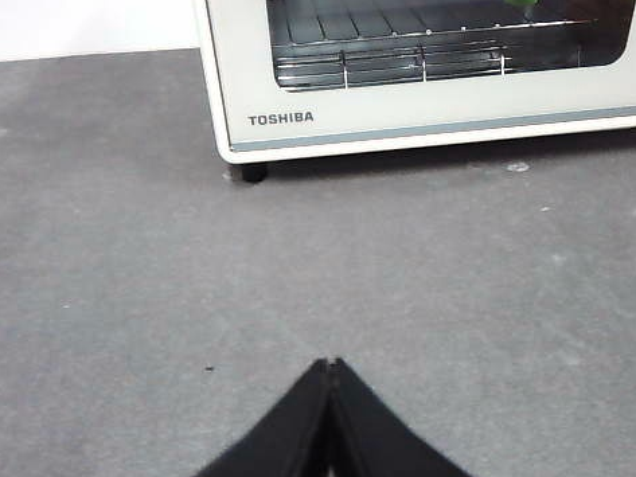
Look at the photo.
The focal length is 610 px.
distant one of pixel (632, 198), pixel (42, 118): pixel (42, 118)
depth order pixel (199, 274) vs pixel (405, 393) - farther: pixel (199, 274)
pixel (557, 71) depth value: 394mm
